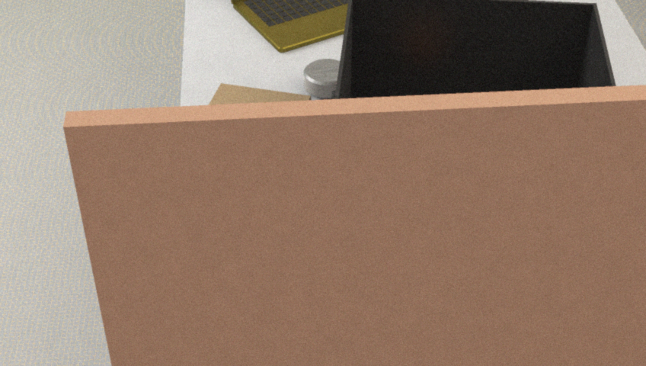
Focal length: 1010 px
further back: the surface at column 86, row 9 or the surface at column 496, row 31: the surface at column 86, row 9
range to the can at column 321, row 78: 1.80 m
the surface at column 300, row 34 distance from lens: 1.95 m
